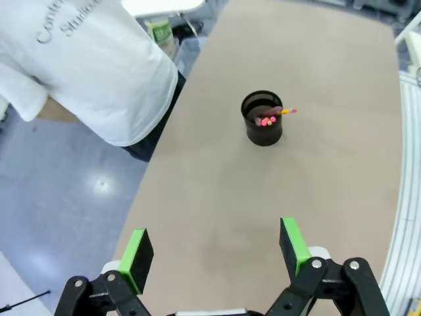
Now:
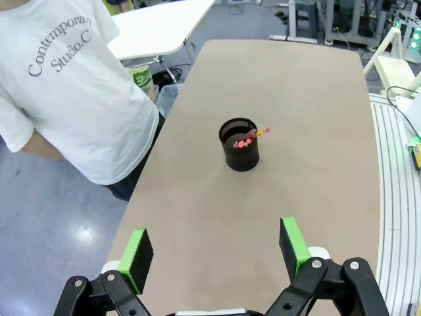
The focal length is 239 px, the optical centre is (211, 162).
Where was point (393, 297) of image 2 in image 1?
[396, 289]
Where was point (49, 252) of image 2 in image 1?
[65, 208]
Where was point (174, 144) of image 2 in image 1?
[193, 111]
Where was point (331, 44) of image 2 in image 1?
[360, 9]
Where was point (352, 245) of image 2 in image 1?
[366, 234]
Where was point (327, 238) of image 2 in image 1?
[342, 225]
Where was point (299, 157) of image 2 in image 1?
[323, 135]
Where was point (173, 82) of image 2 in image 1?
[194, 36]
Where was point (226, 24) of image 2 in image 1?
out of view
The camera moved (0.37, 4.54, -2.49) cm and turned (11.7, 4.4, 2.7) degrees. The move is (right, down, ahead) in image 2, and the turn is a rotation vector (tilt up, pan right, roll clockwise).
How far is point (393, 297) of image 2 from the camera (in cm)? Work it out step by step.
In image 1: (396, 289)
Lens distortion: too large to triangulate
Depth: about 42.7 cm
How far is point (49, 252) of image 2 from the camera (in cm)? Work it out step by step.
In image 1: (65, 208)
Lens distortion: too large to triangulate
Depth: about 160.5 cm
